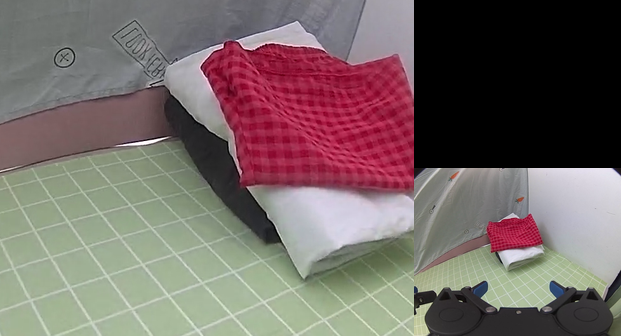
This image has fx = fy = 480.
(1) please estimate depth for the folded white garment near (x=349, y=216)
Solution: 43.9 cm
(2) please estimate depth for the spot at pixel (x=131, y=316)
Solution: 37.7 cm
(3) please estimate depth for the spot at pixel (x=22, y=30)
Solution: 51.6 cm
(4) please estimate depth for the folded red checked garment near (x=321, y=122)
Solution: 53.5 cm
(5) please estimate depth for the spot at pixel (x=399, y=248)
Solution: 53.7 cm
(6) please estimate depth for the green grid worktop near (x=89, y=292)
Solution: 39.4 cm
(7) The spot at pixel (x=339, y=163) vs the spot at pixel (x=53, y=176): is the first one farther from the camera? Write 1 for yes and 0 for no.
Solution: 0
